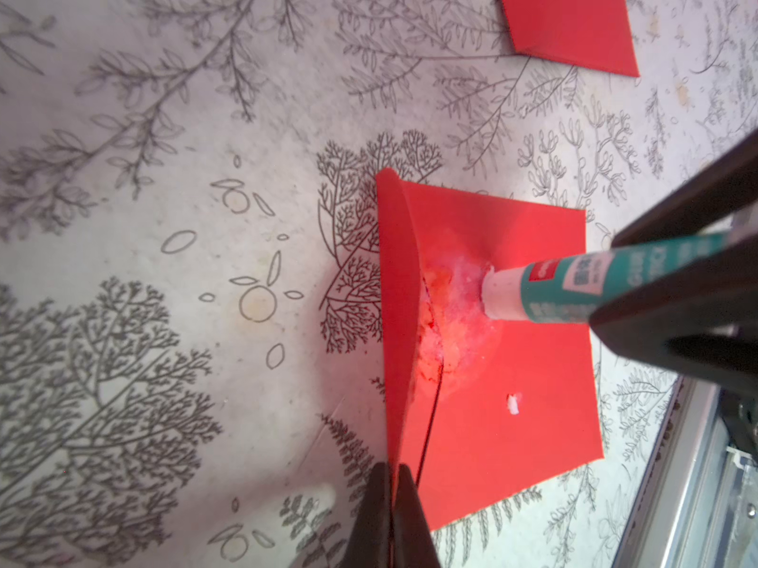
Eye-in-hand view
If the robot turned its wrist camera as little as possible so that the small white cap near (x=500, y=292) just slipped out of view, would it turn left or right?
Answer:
Left
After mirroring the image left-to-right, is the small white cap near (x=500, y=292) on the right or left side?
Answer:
Left
